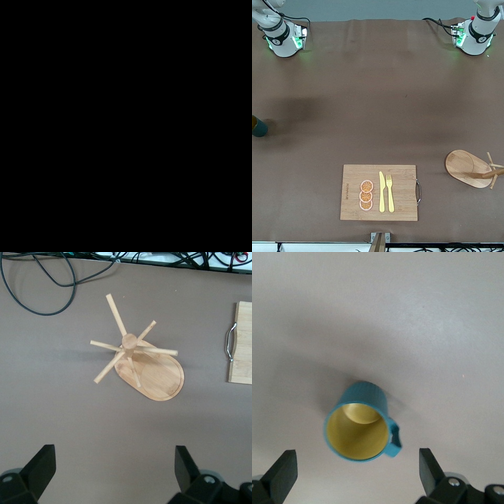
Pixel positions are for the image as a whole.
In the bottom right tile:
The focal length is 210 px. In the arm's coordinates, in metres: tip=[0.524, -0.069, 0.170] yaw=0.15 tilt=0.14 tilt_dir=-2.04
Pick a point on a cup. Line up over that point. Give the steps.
Cup: pixel (359, 430)
Where the gripper would land: (372, 390)
Gap right in the image ≈ -0.019 m
Gap up in the image ≈ -0.055 m
Image right, in the arm's axes = (cos(yaw), sin(yaw)) = (cos(0.15), sin(0.15)) = (0.989, 0.149)
Image up, in the arm's axes = (-sin(yaw), cos(yaw)) = (-0.149, 0.989)
Move = gap right × image right + gap up × image up = -0.019 × (0.989, 0.149) + (-0.055) × (-0.149, 0.989) = (-0.011, -0.057) m
Target = tip + move = (0.524, -0.069) + (-0.011, -0.057) = (0.513, -0.126) m
Length of the move = √((-0.011)² + (-0.057)²) = 0.058 m
Lined up already (within 0.02 m)? 0.058 ≥ 0.02, so no
